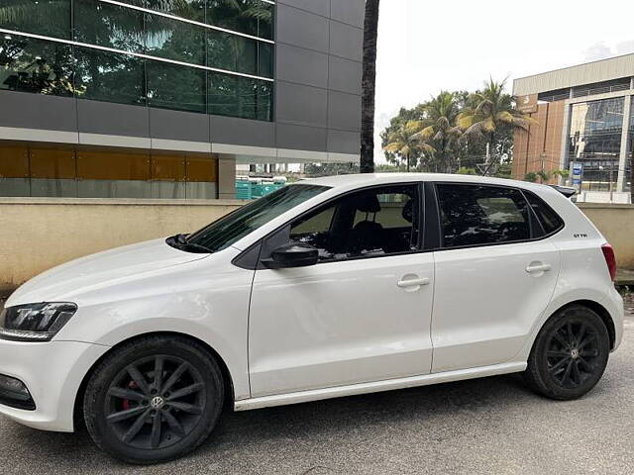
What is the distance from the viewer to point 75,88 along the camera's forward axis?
14.8 meters

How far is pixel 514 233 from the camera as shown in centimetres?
371

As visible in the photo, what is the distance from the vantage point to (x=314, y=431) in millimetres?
3311

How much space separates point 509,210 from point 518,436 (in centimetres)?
158

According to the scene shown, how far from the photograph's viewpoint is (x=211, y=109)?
17.4m

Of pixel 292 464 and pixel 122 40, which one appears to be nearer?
pixel 292 464

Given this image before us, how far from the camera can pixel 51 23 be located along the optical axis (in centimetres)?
1416

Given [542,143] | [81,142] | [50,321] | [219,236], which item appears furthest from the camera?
[542,143]

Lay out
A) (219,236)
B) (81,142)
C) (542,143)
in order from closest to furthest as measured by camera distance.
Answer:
1. (219,236)
2. (81,142)
3. (542,143)

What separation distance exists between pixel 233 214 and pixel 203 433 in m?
1.62

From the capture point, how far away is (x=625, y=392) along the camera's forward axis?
13.2 ft

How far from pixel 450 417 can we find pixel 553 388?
0.86 meters

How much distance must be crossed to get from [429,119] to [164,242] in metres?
55.0

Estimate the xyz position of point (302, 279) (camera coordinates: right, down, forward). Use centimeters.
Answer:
(-9, 25, 304)

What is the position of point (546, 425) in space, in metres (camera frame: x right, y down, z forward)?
(1.55, 1.27, 3.44)

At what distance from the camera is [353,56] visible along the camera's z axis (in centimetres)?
2103

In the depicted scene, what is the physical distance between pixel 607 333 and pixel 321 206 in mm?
2480

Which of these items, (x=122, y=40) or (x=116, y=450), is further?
(x=122, y=40)

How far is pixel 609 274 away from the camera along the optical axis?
3879mm

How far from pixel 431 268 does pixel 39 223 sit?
5.51m

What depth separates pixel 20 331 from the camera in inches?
107

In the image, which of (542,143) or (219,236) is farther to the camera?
(542,143)

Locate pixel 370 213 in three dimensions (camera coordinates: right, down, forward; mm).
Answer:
(368, -165, 3473)
